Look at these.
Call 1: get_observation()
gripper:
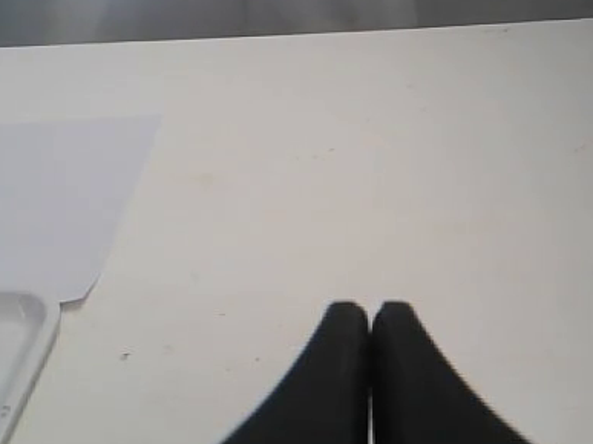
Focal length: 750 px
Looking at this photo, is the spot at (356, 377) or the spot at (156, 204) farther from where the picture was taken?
the spot at (156, 204)
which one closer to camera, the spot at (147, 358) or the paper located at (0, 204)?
the spot at (147, 358)
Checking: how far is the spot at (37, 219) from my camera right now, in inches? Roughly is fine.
19 in
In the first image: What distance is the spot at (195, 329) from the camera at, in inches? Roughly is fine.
15 in
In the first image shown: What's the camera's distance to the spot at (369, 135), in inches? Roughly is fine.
21 in
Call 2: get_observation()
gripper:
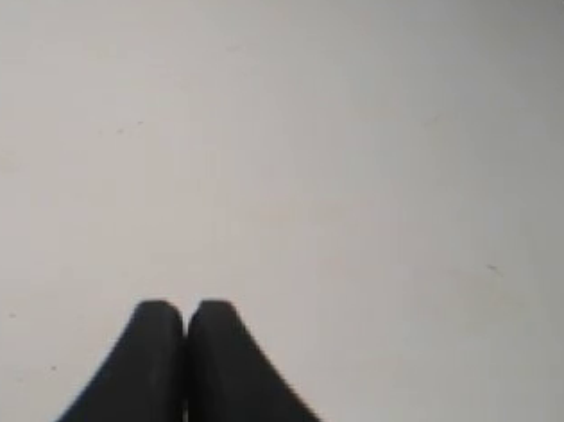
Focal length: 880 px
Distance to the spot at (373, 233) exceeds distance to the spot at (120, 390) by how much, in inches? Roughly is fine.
14 in
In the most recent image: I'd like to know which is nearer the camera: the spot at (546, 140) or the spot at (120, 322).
the spot at (120, 322)
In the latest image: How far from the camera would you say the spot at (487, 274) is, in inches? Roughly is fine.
16 in
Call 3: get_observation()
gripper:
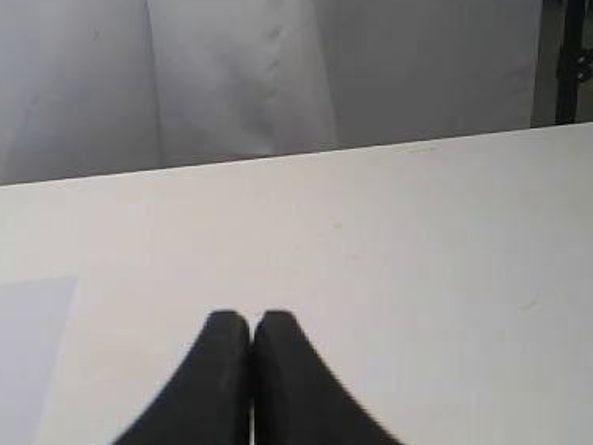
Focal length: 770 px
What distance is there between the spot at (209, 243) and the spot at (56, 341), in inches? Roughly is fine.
5 in
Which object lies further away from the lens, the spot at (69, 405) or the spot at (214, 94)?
the spot at (214, 94)
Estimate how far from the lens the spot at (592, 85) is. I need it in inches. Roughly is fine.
104 in
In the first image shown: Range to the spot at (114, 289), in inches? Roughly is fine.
16 in
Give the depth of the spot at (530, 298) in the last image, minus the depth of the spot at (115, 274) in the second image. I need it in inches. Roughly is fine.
4 in
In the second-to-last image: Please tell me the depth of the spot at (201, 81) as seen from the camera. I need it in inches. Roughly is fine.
22 in
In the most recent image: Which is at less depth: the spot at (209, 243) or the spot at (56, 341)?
the spot at (56, 341)
